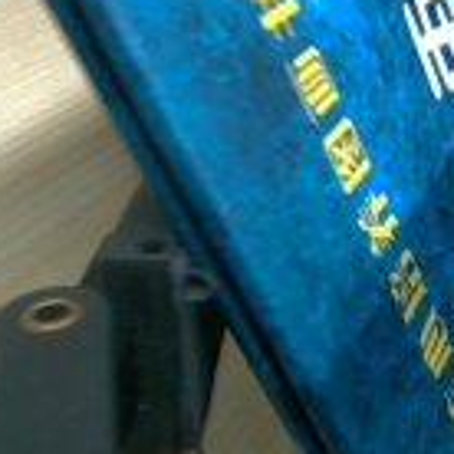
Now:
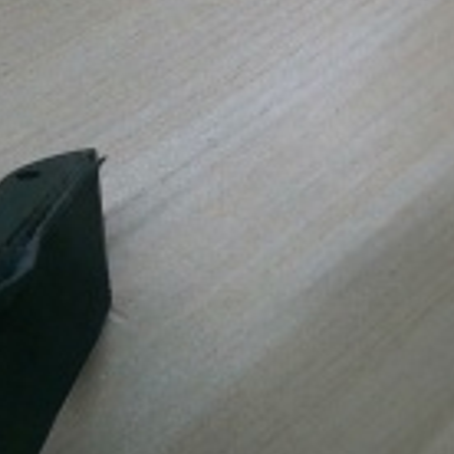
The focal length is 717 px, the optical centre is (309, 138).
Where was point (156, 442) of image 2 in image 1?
out of view
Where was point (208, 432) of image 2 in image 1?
out of view
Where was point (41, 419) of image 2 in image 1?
on the gripper
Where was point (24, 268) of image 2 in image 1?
on the gripper
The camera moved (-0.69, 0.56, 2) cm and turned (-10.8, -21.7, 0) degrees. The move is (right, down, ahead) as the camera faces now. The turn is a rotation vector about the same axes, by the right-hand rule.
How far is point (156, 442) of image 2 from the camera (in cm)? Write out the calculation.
Same point in image 1: out of view, so can't triangulate
Estimated depth ≈ 10.2 cm
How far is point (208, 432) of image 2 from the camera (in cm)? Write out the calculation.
Same point in image 1: out of view, so can't triangulate
Estimated depth ≈ 10.4 cm
